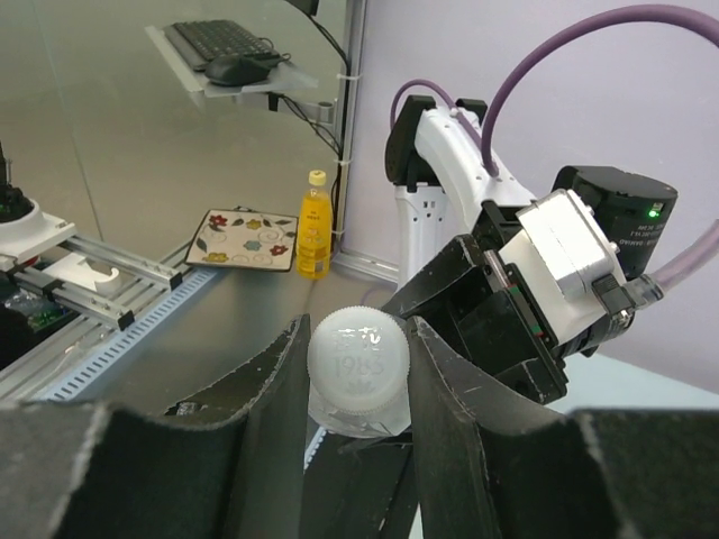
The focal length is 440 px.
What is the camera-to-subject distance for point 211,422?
5.7 centimetres

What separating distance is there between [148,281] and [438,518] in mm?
850

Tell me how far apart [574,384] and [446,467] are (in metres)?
0.783

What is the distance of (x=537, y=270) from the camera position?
21.9 cm

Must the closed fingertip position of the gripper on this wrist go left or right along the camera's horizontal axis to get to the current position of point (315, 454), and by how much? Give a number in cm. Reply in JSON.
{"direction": "left", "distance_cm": 6.6}

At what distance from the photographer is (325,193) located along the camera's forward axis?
817mm

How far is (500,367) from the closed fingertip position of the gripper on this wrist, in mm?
114

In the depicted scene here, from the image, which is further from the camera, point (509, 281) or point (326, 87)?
point (326, 87)

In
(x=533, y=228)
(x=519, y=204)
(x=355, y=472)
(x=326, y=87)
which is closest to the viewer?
(x=533, y=228)

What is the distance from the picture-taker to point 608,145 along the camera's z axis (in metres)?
0.685

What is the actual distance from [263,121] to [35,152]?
1.235 m

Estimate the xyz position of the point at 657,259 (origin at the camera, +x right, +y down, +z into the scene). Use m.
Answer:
(0.510, -0.021, 0.756)

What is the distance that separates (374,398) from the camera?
130 millimetres

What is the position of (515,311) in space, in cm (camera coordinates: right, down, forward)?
(7.6, 2.0, 22.1)

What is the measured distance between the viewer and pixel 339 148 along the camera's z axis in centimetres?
83.9

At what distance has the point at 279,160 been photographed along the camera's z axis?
0.933m

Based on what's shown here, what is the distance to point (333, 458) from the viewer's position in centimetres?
59.7

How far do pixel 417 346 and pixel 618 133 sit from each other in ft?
2.338

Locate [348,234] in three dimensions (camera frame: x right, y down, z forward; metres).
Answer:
(-0.034, -0.083, 0.962)

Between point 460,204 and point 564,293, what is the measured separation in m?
0.223

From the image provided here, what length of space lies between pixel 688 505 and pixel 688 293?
92.4cm

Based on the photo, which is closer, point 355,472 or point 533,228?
point 533,228

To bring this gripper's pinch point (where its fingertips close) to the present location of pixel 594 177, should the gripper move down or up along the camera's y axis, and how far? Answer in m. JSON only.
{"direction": "up", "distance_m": 0.070}

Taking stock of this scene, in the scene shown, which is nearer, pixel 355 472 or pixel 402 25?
pixel 355 472

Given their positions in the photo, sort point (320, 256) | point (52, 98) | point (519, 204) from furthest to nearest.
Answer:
point (52, 98) → point (320, 256) → point (519, 204)

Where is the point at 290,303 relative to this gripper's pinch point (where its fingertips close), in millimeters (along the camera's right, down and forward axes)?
(-140, 43, 687)

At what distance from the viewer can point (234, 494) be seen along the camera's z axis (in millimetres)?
62
